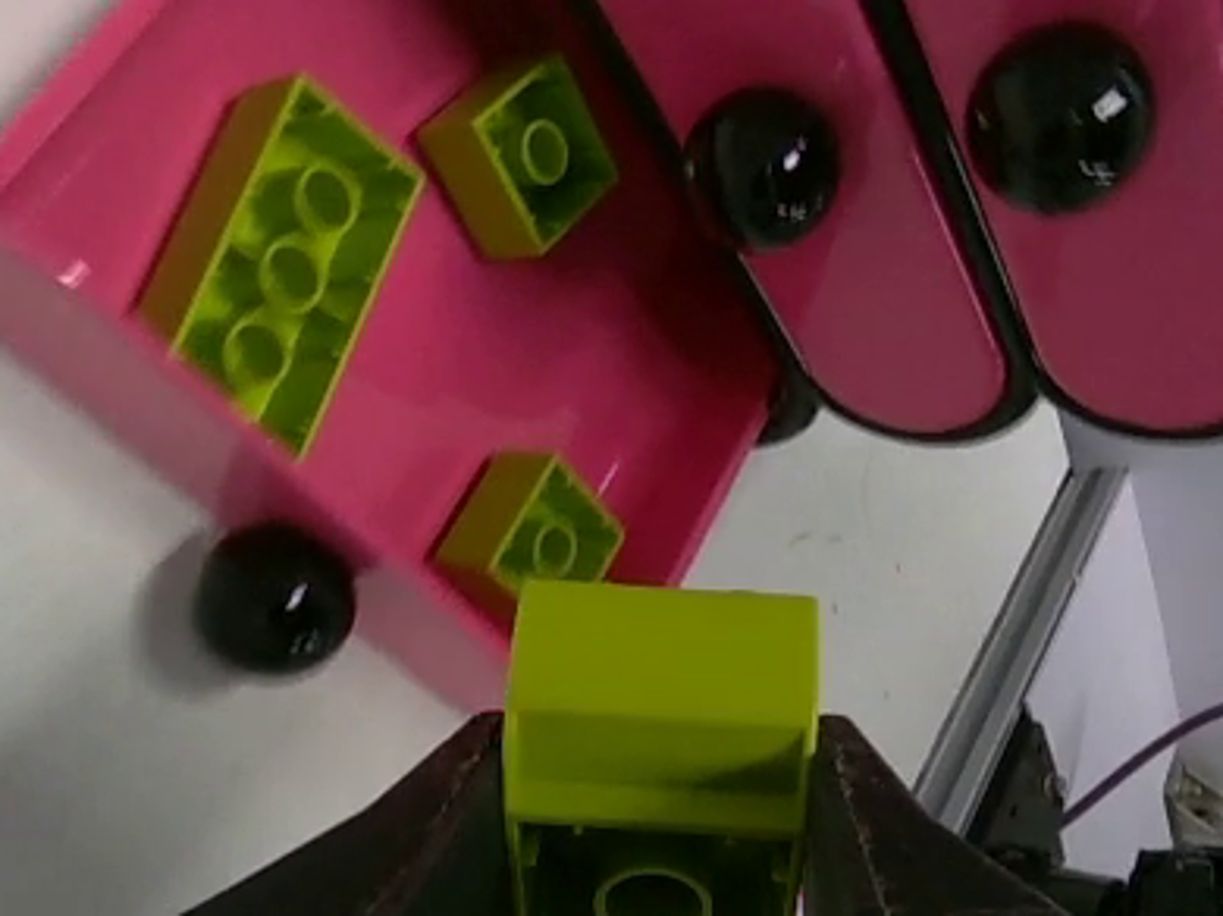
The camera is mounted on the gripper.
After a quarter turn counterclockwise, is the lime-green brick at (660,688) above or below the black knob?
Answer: above
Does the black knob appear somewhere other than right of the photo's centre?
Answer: yes
